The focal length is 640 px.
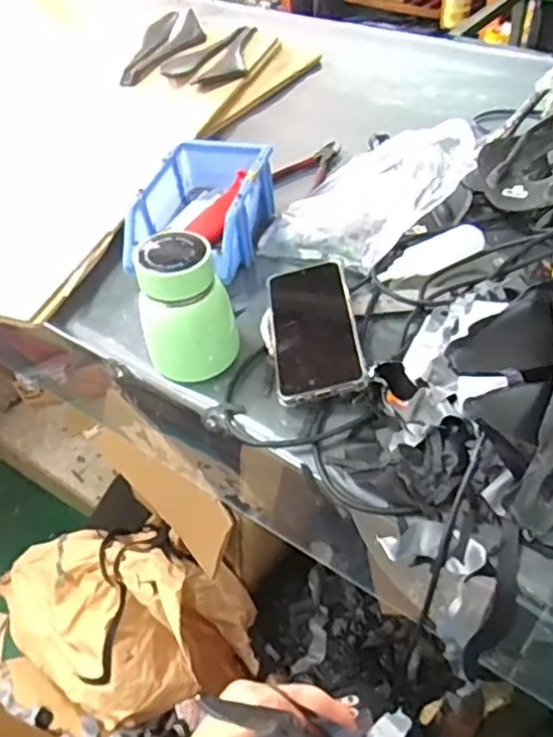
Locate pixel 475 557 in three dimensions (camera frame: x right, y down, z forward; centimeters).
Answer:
(13.8, 13.2, 44.4)

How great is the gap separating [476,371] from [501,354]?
0.02 m

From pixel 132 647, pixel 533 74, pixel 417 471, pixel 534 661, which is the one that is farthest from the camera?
pixel 132 647

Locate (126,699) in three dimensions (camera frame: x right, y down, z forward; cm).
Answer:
(-25.2, 55.4, 107.2)

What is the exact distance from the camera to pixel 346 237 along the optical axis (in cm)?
66.8

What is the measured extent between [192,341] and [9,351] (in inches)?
44.62

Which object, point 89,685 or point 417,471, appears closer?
point 417,471

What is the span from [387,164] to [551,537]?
0.40 metres

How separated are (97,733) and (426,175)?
110.8 centimetres

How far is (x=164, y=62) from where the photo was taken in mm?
1010

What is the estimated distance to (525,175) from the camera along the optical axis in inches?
28.58

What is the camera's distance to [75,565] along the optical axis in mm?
1072

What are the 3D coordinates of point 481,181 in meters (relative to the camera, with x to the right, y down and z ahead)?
(0.228, -0.209, 0.708)

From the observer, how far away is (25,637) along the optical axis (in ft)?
4.07

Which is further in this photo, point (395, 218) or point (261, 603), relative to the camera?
point (261, 603)

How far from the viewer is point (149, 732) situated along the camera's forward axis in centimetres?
113.4

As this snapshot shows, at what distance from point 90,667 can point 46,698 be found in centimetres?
19.7

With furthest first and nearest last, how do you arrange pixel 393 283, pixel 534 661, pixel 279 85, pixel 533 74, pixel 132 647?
pixel 132 647
pixel 279 85
pixel 533 74
pixel 393 283
pixel 534 661

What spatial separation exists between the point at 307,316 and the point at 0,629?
107.4 cm

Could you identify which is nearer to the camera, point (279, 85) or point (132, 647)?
point (279, 85)

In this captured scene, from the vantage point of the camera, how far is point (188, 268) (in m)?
0.51

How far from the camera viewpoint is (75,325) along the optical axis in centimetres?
68.2

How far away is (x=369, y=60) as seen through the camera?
1.04 meters
